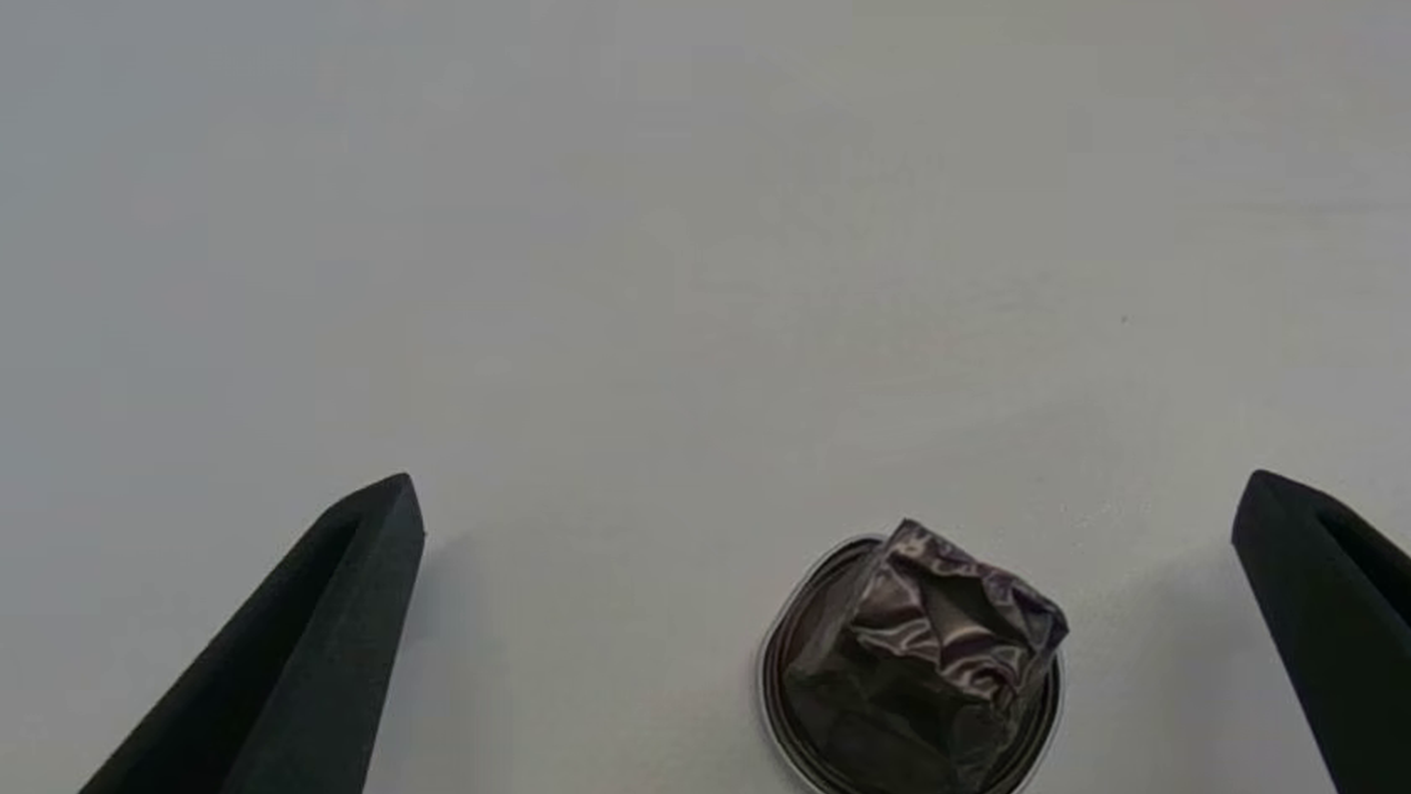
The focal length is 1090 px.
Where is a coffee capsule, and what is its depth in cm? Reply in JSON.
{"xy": [915, 673], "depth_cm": 10.6}
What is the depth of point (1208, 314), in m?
0.149
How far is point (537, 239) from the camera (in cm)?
15.1
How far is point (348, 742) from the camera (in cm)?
9.6
